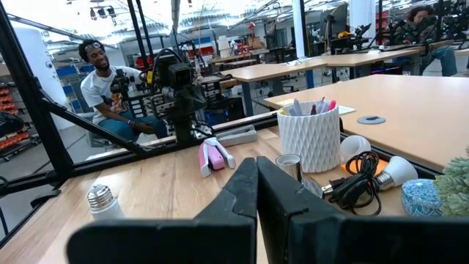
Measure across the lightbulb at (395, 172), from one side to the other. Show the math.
Physical size ≈ 4.0 cm
Edge pixels: (390, 160), (400, 184)
Size in pixels = sqrt((400 - 390)^2 + (184 - 160)^2) = 26 px
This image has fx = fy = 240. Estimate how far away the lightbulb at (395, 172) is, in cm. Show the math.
Distance = focal length * physical size / size in pixels = 240 * 4.0 / 26 = 36.9 cm
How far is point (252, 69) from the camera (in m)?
2.84
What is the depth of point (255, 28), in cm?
482.0
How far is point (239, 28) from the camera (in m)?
4.78
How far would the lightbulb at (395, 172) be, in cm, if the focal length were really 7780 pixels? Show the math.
Distance = focal length * physical size / size in pixels = 7780 * 4.0 / 26 = 1196.9 cm
